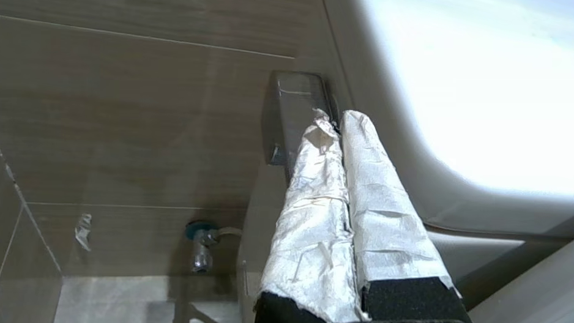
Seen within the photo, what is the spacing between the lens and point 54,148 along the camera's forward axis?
0.484 m

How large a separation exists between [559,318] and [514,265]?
0.031m

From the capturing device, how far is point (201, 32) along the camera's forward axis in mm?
374

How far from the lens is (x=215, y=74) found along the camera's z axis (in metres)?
0.417

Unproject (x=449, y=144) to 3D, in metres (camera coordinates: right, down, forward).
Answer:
(0.054, -0.006, 0.131)

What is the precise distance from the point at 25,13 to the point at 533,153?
389 millimetres

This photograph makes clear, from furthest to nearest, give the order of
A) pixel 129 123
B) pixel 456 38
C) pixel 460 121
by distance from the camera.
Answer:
pixel 129 123, pixel 456 38, pixel 460 121

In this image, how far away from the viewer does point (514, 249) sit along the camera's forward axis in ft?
0.495

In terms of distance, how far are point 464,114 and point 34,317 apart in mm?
740

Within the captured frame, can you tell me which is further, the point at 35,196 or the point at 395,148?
the point at 35,196

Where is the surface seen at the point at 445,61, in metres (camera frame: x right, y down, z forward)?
(0.064, -0.041, 0.159)

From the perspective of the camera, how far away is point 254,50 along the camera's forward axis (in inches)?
15.63

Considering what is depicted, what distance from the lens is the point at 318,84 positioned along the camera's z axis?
0.197 metres

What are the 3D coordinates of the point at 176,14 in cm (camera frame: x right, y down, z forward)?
(-9.9, -13.2, 35.6)

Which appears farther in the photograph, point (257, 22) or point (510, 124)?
point (257, 22)

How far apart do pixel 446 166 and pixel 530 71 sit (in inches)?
3.26

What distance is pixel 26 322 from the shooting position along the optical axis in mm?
609

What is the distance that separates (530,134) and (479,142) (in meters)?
0.026

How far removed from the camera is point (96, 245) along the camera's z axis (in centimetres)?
69.8

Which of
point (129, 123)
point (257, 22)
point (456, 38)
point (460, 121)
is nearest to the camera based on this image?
point (460, 121)

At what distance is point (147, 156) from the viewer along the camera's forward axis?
1.691ft

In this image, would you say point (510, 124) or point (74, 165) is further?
point (74, 165)

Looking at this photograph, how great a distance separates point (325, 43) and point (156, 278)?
74.6 centimetres
